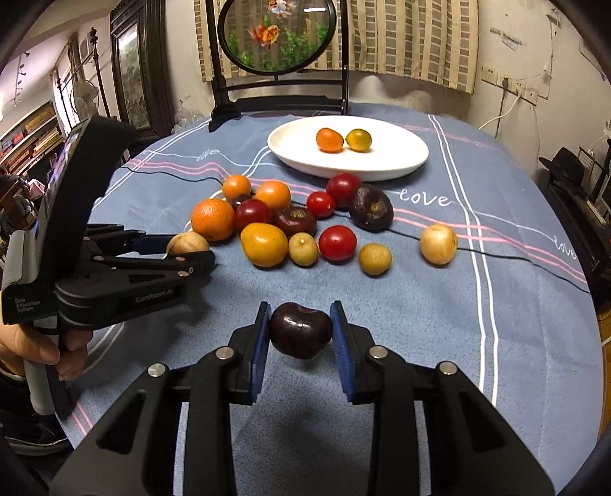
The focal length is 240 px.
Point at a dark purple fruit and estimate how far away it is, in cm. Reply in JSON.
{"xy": [300, 331], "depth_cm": 10.7}
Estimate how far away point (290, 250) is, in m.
0.198
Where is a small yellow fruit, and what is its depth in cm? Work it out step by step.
Location: (302, 245)
Endpoints: (303, 232), (303, 266)
Size in pixels = 266 - 232 = 34 px
Real size ≈ 2.8 cm
Depth = focal length · real size / size in pixels = 240 · 2.8 / 34 = 19.8 cm
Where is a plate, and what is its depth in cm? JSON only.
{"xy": [397, 152], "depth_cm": 34.7}
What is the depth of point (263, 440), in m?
0.108
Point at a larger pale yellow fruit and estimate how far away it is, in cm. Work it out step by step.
Location: (264, 242)
Endpoints: (241, 245), (288, 245)
Size in pixels = 288 - 241 = 47 px
Real size ≈ 4.0 cm
Depth = focal length · real size / size in pixels = 240 · 4.0 / 47 = 20.4 cm
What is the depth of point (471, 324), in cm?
14.7
